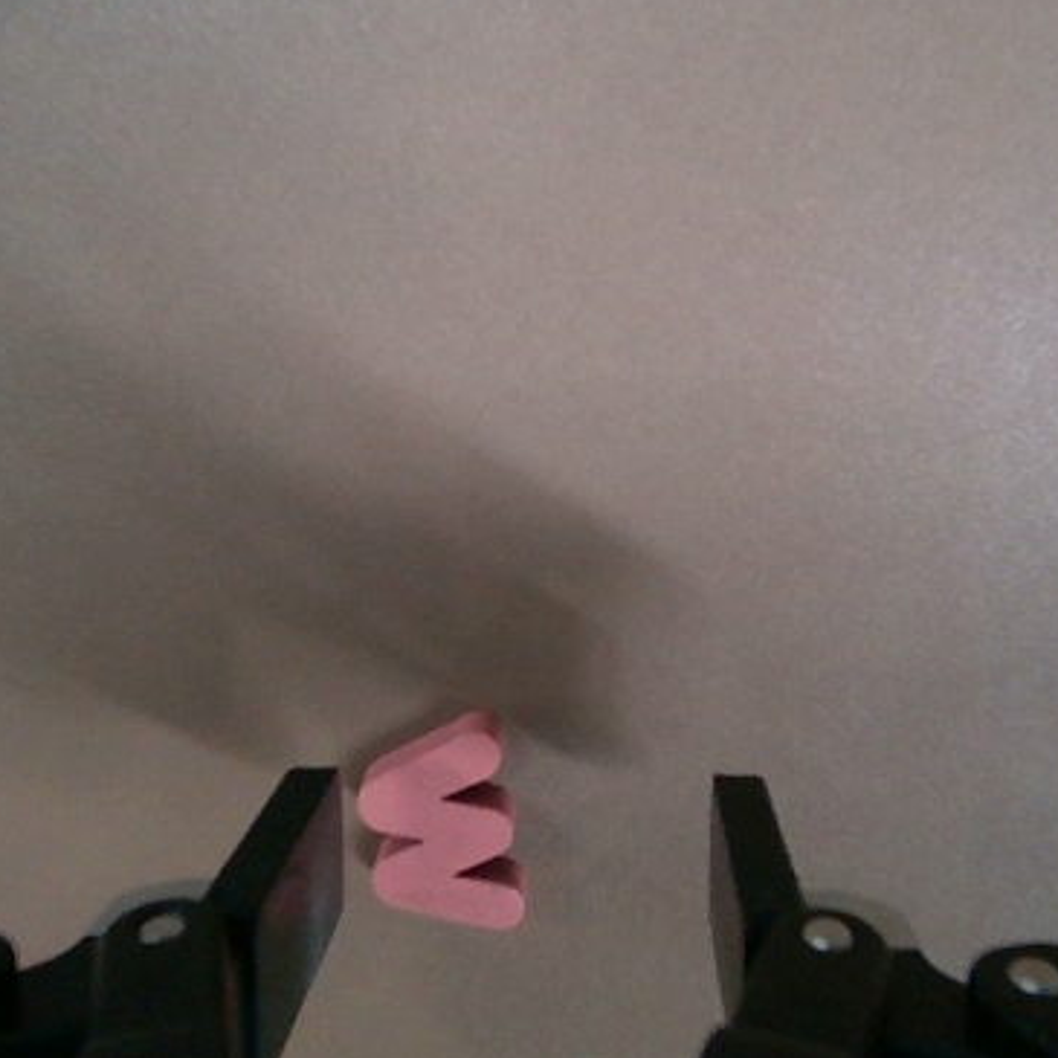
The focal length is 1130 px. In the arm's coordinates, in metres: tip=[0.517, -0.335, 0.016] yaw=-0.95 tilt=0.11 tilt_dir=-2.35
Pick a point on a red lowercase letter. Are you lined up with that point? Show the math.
Red lowercase letter: at (447, 830)
Where the gripper would land: (529, 785)
Error right in the image ≈ -0.012 m
Error up in the image ≈ -0.003 m
Image right, in the arm's axes = (cos(yaw), sin(yaw)) = (cos(-0.95), sin(-0.95)) = (0.582, -0.813)
Image up, in the arm's axes = (-sin(yaw), cos(yaw)) = (0.813, 0.582)
Move = error right × image right + error up × image up = -0.012 × (0.582, -0.813) + (-0.003) × (0.813, 0.582) = (-0.009, 0.008) m
New position = tip + move = (0.517, -0.335) + (-0.009, 0.008) = (0.508, -0.327) m
Distance to move = √((-0.009)² + 0.008²) = 0.012 m
Lined up (within 0.02 m)? 0.012 < 0.02, so yes
